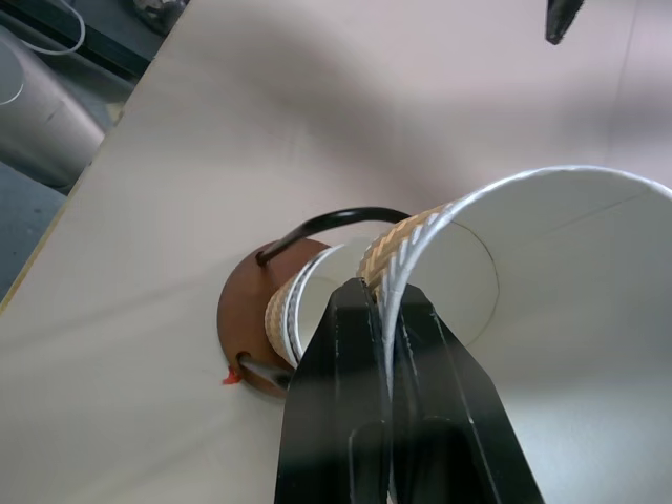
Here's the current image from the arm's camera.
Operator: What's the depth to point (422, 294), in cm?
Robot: 7.6
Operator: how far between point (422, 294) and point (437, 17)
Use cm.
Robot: 38.4
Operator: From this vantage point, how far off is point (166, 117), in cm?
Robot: 27.0
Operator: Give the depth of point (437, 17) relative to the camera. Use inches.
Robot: 14.8
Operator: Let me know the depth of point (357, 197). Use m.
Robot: 0.315
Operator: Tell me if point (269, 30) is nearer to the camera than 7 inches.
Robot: no
